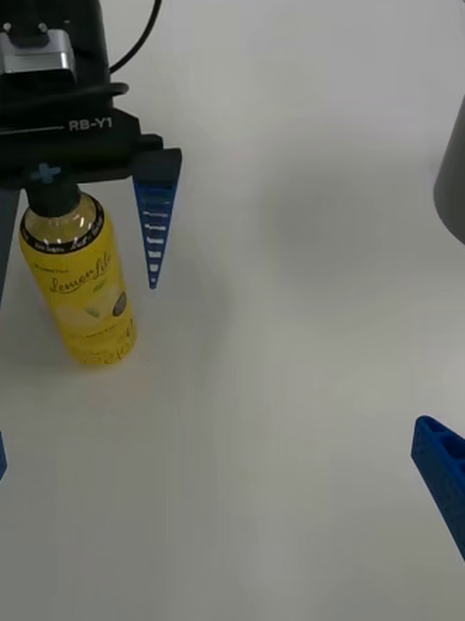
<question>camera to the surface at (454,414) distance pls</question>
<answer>Approximately 45.4 centimeters.</answer>
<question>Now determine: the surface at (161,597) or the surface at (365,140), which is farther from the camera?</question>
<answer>Looks like the surface at (365,140).</answer>
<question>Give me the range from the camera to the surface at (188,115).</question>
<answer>It's 59.9 centimeters away.</answer>
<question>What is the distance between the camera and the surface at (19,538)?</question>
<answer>About 37.2 centimeters.</answer>
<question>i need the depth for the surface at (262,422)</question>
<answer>About 43.2 centimeters from the camera.</answer>
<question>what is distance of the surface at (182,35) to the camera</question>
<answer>66.9 centimeters from the camera.</answer>
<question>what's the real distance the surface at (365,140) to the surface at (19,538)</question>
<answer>49.8 centimeters</answer>
